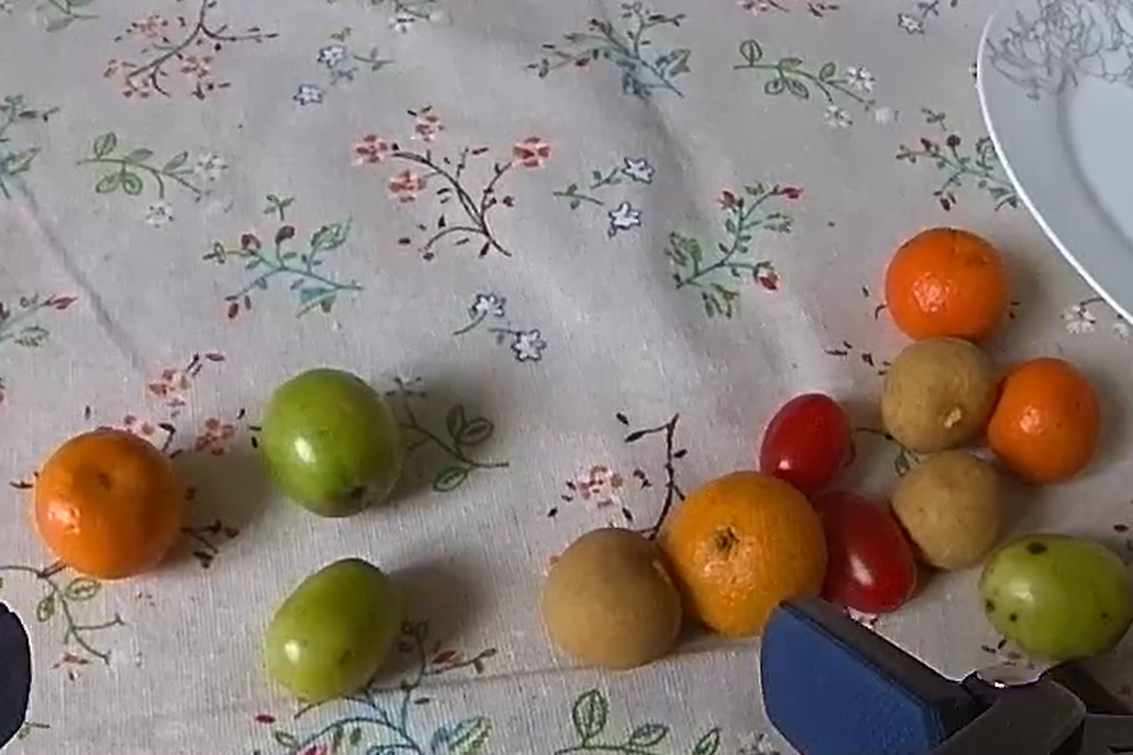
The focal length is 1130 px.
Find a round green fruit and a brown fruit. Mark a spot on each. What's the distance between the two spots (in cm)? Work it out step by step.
Round green fruit: pixel (329, 441), depth ≈ 24.0 cm
Brown fruit: pixel (609, 599), depth ≈ 21.7 cm
Gap across the image ≈ 6.4 cm
Depth gap = 24.0 - 21.7 = 2.3 cm
Straight-line distance = sqrt(gap across the image^2 + depth gap^2) = sqrt(6.4^2 + 2.3^2) = 6.8 cm
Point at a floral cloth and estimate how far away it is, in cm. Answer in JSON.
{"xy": [546, 79], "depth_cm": 33.5}
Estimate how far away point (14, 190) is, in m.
0.326
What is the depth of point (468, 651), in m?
0.236
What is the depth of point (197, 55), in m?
0.359
